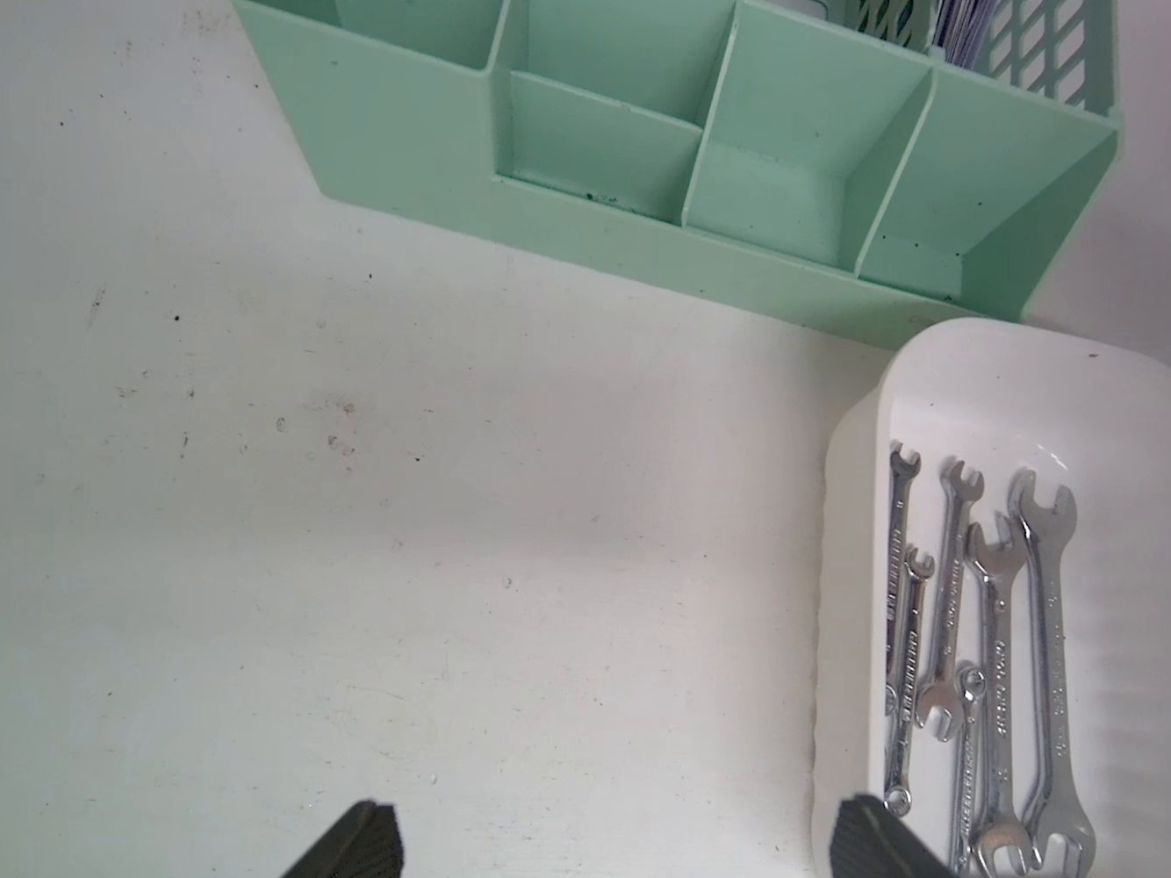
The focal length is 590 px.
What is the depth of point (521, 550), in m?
0.26
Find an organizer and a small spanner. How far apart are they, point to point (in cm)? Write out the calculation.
Organizer: at (651, 127), depth ≈ 24.0 cm
Small spanner: at (938, 690), depth ≈ 27.1 cm
Difference across the image ≈ 26.1 cm
Depth difference = 27.1 - 24.0 = 3.1 cm
Distance = √(difference across the image² + depth difference²) = √(26.1² + 3.1²) = 26.3 cm
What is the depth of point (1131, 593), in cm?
27.9
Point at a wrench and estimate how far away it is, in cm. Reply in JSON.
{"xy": [1049, 526], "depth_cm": 29.6}
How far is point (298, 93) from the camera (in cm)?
21.4
